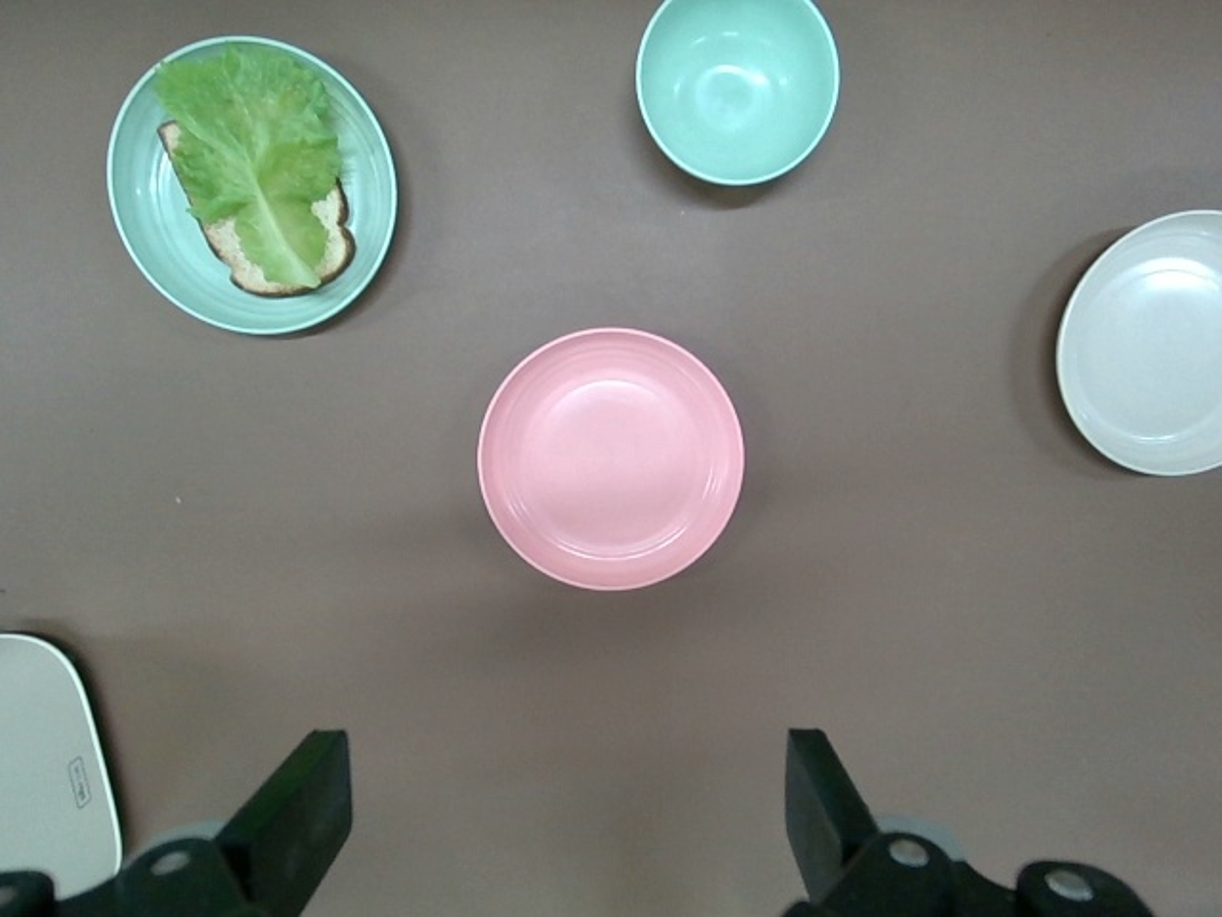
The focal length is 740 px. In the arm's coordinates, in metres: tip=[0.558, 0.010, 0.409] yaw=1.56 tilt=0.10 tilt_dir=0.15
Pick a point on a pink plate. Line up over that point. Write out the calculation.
Pink plate: at (611, 459)
Spot straight below the gripper: (594, 446)
Error right in the image ~ 0.013 m
Error up in the image ~ -0.010 m
Image right, in the arm's axes = (cos(yaw), sin(yaw)) = (cos(1.56), sin(1.56)) = (0.011, 1.000)
Image up, in the arm's axes = (-sin(yaw), cos(yaw)) = (-1.000, 0.011)
Move = error right * image right + error up * image up = 0.013 * (0.011, 1.000) + (-0.010) * (-1.000, 0.011) = (0.010, 0.013) m
New position = tip + move = (0.558, 0.010) + (0.010, 0.013) = (0.568, 0.023) m
Length of the move = sqrt(0.010**2 + 0.013**2) = 0.016 m
Lined up before moving (within 0.02 m)? 0.016 < 0.02, so yes
